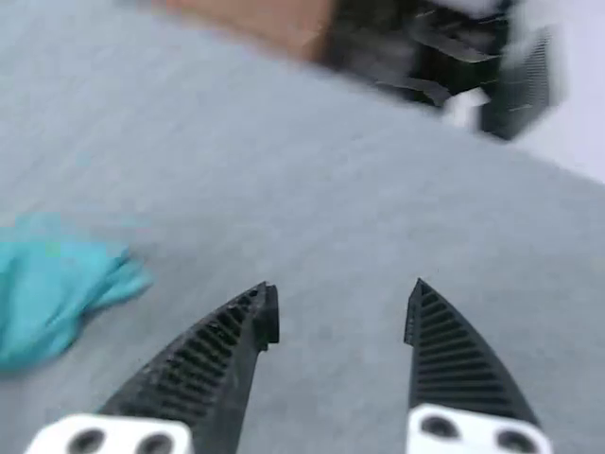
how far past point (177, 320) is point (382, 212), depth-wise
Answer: 58 mm
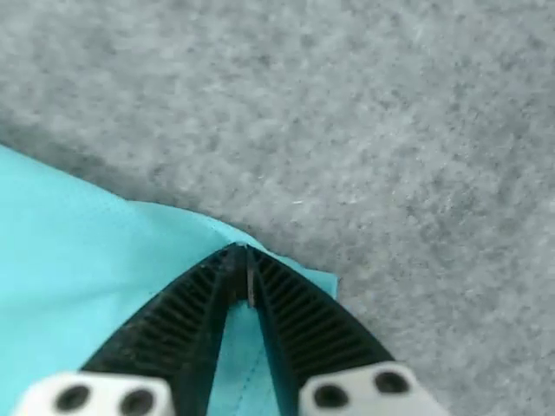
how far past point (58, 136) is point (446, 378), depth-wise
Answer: 38 mm
